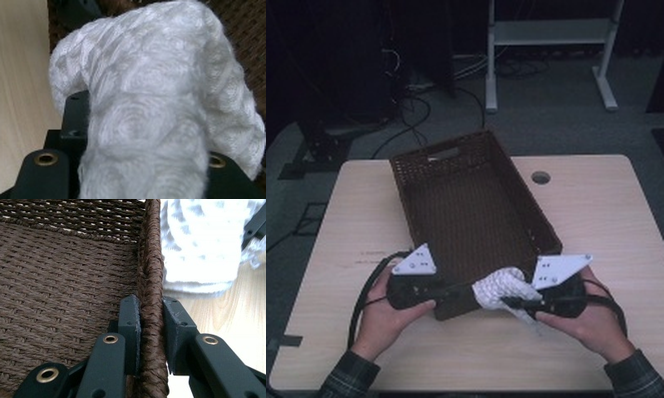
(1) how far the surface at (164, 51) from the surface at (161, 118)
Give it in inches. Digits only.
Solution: 0.7
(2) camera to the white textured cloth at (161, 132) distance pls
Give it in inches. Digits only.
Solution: 2.6
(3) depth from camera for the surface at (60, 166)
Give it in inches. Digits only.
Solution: 2.8
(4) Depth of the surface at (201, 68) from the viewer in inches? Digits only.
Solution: 3.2
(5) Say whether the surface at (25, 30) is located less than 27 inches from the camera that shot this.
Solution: yes
